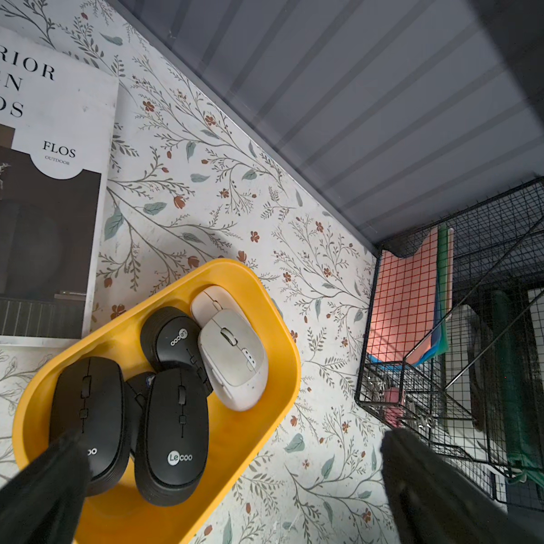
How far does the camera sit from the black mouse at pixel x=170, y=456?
~23.9 cm.
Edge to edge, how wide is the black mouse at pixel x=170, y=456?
~5.7 cm.
